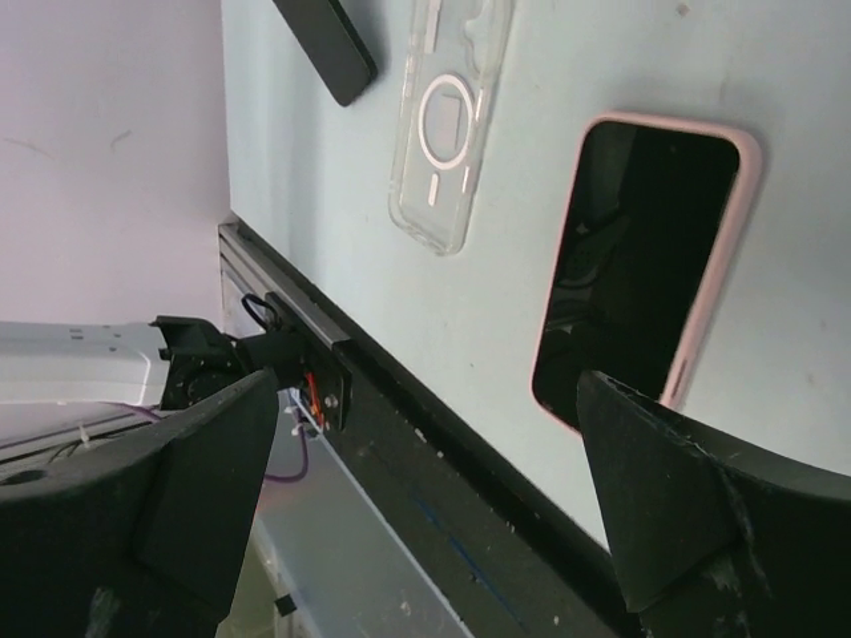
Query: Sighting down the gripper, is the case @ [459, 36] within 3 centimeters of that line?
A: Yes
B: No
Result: A
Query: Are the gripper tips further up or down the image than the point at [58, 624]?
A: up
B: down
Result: A
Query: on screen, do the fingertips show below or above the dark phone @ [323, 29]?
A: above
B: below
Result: B
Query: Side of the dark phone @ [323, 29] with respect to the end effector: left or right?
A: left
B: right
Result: A
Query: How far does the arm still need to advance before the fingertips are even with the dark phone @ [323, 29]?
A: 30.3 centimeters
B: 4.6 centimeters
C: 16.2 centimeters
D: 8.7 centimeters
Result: A
